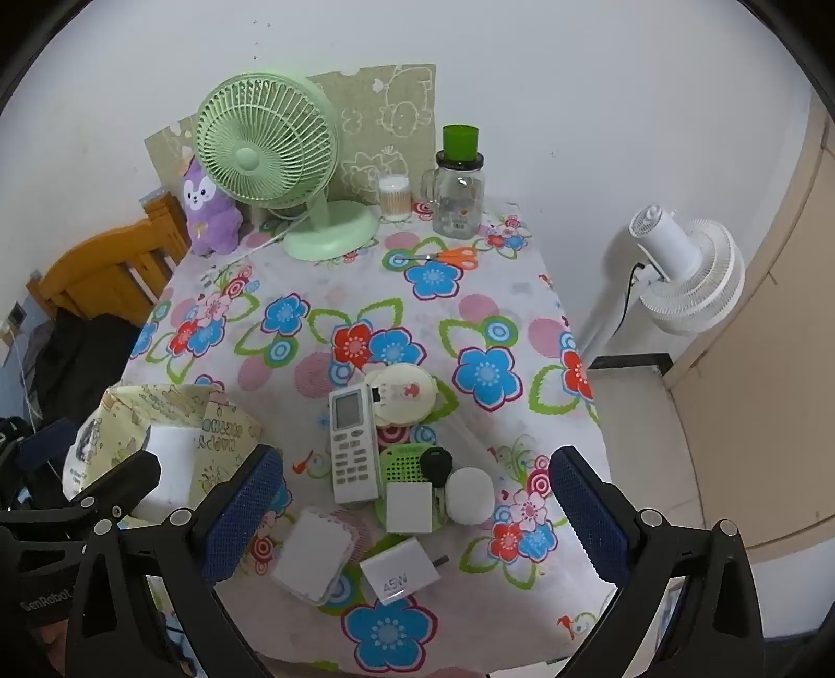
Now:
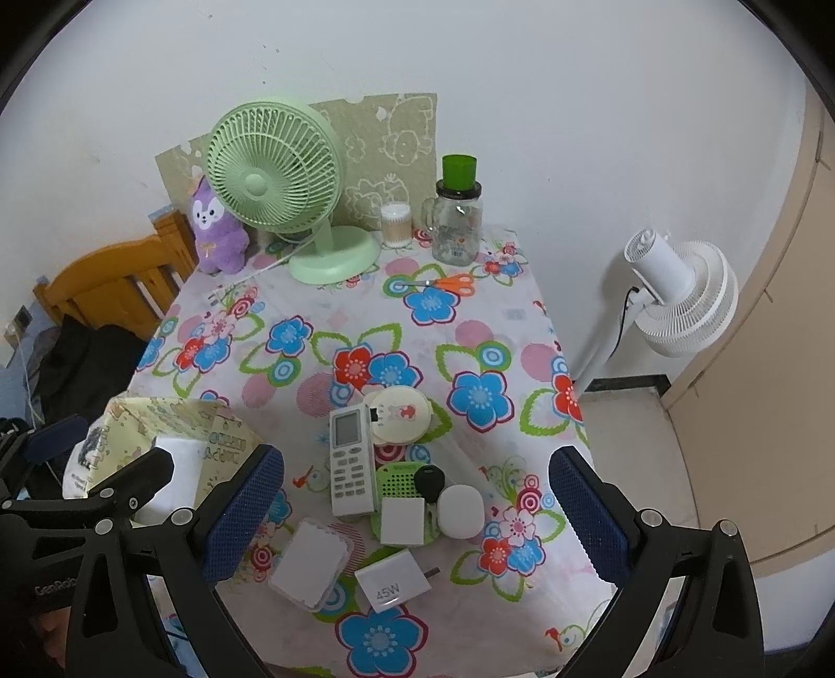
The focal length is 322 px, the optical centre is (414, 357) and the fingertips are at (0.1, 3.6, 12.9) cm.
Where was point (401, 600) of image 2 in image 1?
[409, 591]
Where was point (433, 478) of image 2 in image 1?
[439, 461]
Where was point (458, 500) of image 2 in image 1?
[466, 484]
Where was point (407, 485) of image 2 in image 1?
[412, 469]
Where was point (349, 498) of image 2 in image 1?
[352, 484]
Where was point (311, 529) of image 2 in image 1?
[313, 518]
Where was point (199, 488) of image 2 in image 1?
[194, 480]
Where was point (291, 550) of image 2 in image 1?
[293, 541]
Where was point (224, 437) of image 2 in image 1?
[218, 424]
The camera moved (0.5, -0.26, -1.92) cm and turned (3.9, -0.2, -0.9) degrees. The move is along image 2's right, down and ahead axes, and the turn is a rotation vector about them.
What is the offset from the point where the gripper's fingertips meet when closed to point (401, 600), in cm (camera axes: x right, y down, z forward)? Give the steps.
Same point in image 1: (409, 591)
Lens distortion: too large to triangulate
Depth ≈ 22.1 cm
Right of the camera ≈ -1.1 cm
Down from the camera ≈ 21.2 cm
From the fingertips = (right, down, depth) - fingertips = (-1.1, 21.2, 22.1) - (0.1, 3.6, 12.9) = (-1.2, 17.6, 9.2) cm
Between the fingers? no
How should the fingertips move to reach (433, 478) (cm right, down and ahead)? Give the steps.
Same point in image 1: (439, 461)
Lens distortion: small
Without the rotation = (439, 461) rotated by (-3.9, 0.2, 0.9) degrees = (439, 486)
Parallax in y = 486 - 478 = 8 px, too small to triangulate
Depth ≈ 30.2 cm
Right of the camera ≈ 1.8 cm
Down from the camera ≈ 12.0 cm
From the fingertips = (right, down, depth) - fingertips = (1.8, 12.0, 30.2) - (0.1, 3.6, 12.9) = (1.7, 8.4, 17.3) cm
Between the fingers? no
